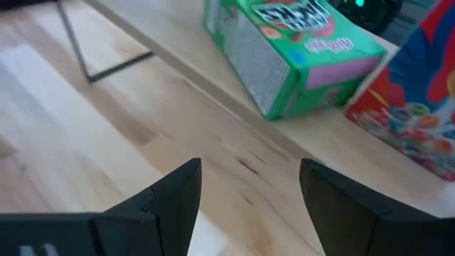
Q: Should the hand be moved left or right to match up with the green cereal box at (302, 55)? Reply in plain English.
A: It's right for the green cereal box at (302, 55).
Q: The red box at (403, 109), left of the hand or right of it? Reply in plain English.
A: right
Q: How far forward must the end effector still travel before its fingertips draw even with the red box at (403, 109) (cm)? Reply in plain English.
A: 3.3 centimeters forward.
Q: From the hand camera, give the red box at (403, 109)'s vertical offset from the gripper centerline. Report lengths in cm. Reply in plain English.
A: Around 2.0 centimeters up, I think.
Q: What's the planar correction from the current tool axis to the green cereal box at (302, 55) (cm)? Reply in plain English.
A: Move 2.8 centimeters right and 5.0 centimeters up.
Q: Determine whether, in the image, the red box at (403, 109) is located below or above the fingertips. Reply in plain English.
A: In the image, the red box at (403, 109) is above the fingertips.
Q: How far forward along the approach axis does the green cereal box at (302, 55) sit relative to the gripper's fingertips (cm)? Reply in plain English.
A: That'd be 3.1 centimeters.
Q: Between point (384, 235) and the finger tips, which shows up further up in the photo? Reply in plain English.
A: In the photo, the finger tips appear further up.
